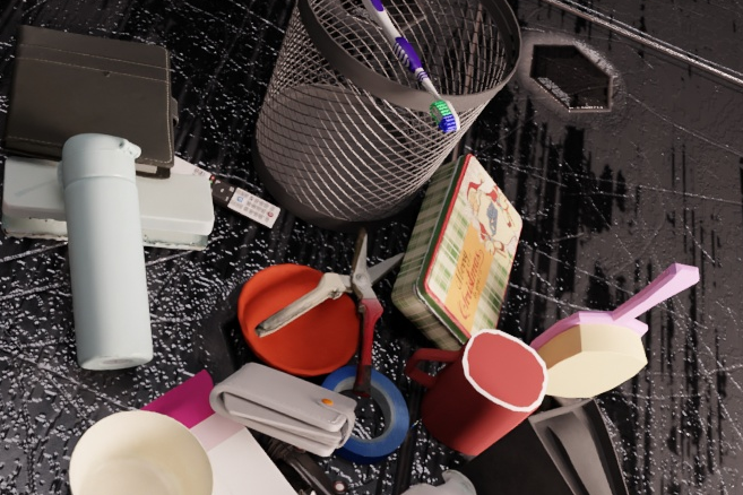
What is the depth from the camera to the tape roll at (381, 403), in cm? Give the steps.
Edge pixels: (355, 364), (355, 462)
Real size parallel to the image plane ≈ 9.1 cm
Size in pixels = 462 - 364 = 98 px
Focal length ≈ 1040 px
Distance = focal length · real size / size in pixels = 1040 · 9.1 / 98 = 96.6 cm
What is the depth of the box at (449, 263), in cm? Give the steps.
Edge pixels: (489, 174), (433, 342)
Real size parallel to the image plane ≈ 18.2 cm
Size in pixels = √((489 - 433)² + (342 - 174)²) = 177 px
Distance = focal length · real size / size in pixels = 1040 · 18.2 / 177 = 106.9 cm
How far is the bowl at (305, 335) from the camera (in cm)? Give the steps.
Edge pixels: (238, 320), (359, 320)
Real size parallel to the image plane ≈ 11.6 cm
Size in pixels = 359 - 238 = 121 px
Distance = focal length · real size / size in pixels = 1040 · 11.6 / 121 = 99.7 cm
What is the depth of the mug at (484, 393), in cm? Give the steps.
Edge pixels: (420, 412), (547, 372)
Real size parallel to the image plane ≈ 12.5 cm
Size in pixels = √((547 - 420)² + (412 - 372)²) = 133 px
Distance = focal length · real size / size in pixels = 1040 · 12.5 / 133 = 97.7 cm
